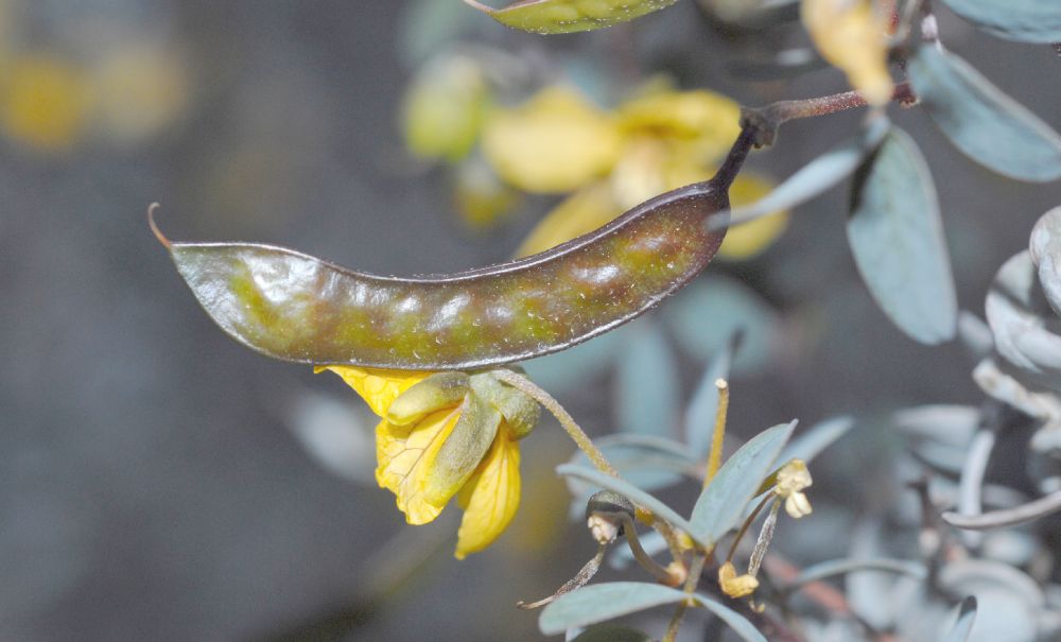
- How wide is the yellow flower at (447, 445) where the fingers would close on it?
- 1 centimeter.
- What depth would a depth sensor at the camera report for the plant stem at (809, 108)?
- 8 centimeters.
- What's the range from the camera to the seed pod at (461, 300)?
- 9 centimeters.
